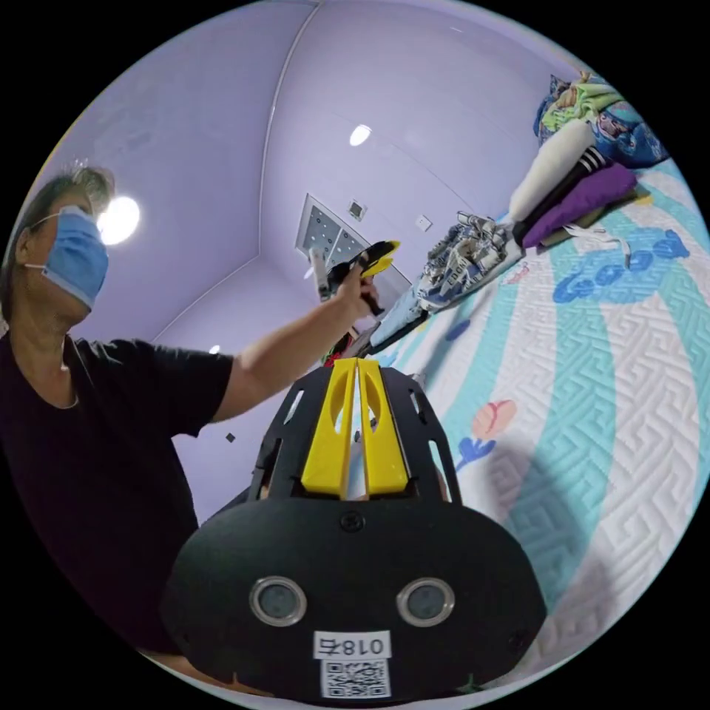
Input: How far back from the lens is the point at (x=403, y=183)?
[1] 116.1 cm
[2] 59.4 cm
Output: 1
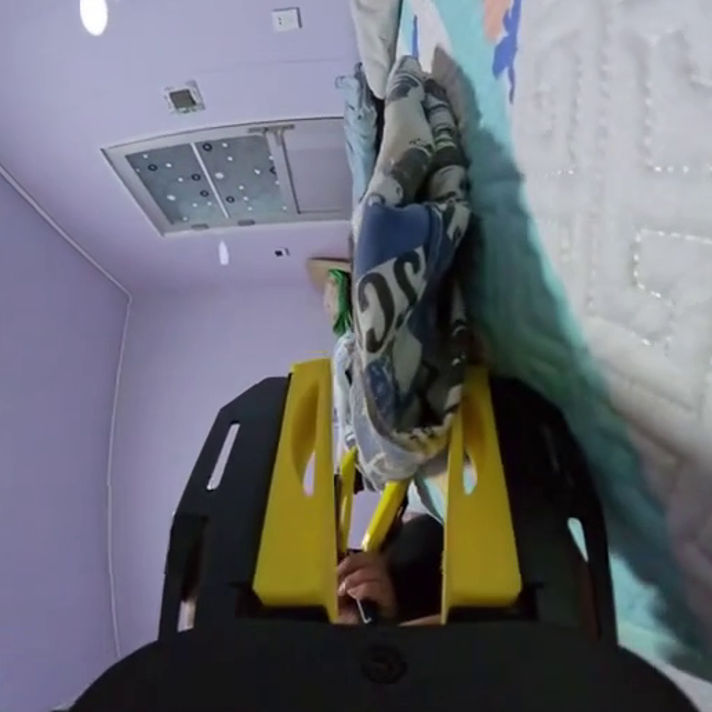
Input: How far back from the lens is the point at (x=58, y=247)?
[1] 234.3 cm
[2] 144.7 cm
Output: 1
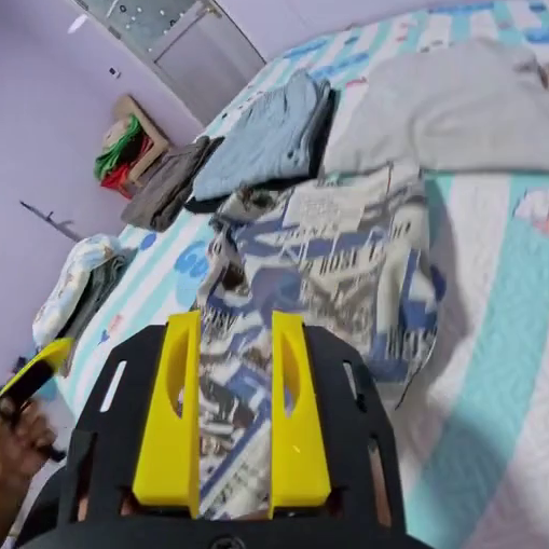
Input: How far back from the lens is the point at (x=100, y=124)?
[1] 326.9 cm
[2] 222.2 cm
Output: 2
